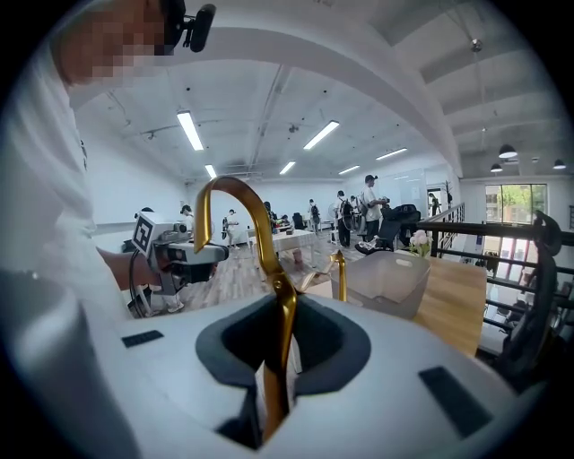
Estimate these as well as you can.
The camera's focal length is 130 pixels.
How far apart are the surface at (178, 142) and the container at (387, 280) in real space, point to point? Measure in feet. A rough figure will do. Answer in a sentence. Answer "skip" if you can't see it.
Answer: The distance is about 15 feet.
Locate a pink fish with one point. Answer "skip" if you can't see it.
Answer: skip
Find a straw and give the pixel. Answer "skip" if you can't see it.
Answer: skip
